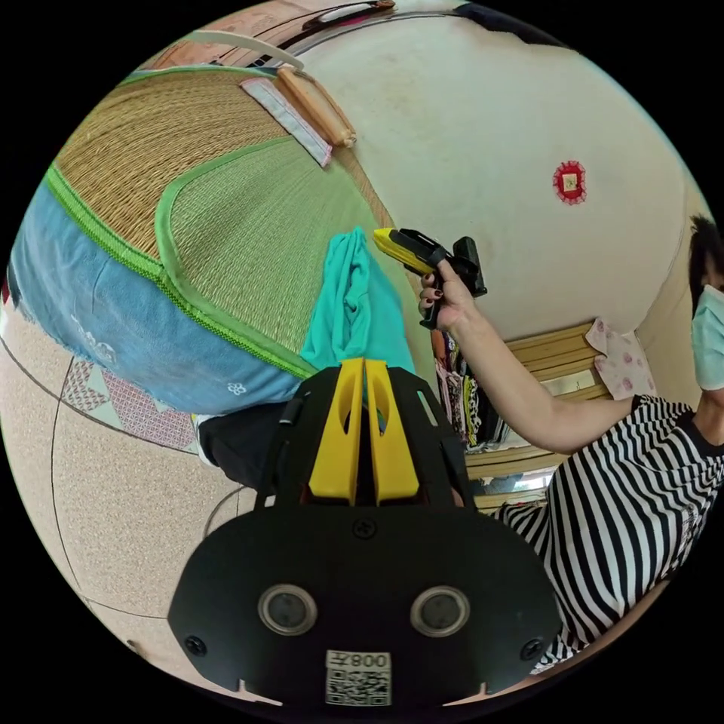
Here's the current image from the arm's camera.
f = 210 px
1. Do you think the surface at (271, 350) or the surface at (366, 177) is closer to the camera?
the surface at (271, 350)
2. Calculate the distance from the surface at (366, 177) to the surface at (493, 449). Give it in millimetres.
2761 millimetres
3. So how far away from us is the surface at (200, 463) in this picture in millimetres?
701 millimetres
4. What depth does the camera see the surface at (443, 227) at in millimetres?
1295 millimetres
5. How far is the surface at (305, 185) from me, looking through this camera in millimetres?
424 millimetres
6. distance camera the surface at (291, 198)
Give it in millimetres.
365 millimetres
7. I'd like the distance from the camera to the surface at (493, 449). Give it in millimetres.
2039 millimetres
